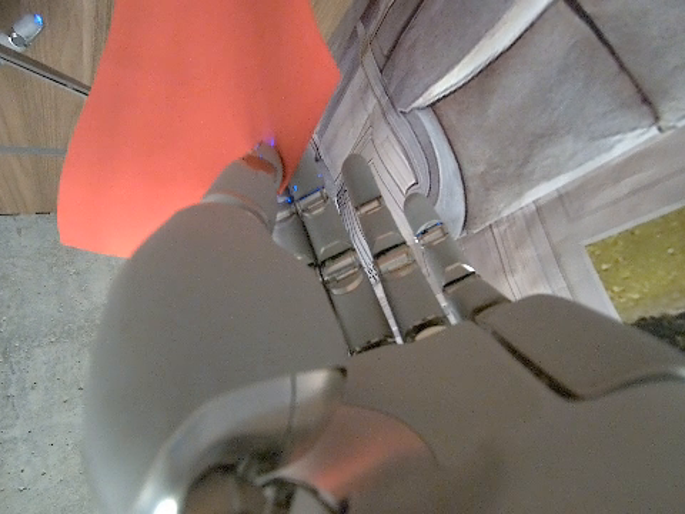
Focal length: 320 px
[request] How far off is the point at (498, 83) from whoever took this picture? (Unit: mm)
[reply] about 381 mm
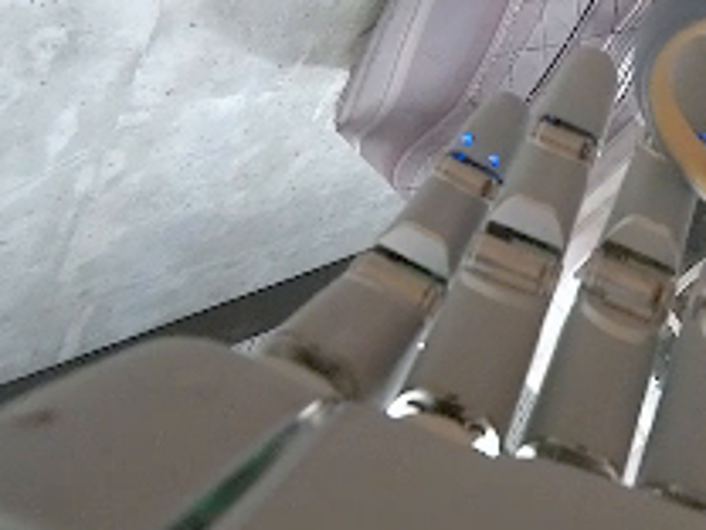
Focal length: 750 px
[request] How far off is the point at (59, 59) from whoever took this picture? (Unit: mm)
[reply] about 881 mm
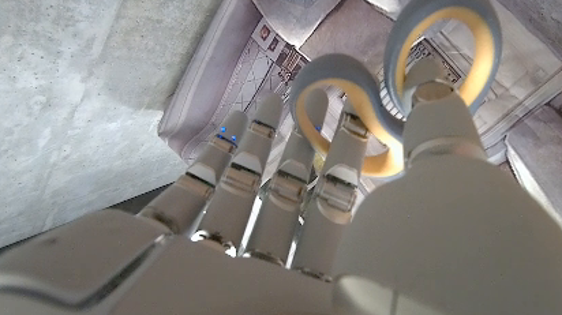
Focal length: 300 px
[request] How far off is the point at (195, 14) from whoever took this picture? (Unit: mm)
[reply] about 835 mm
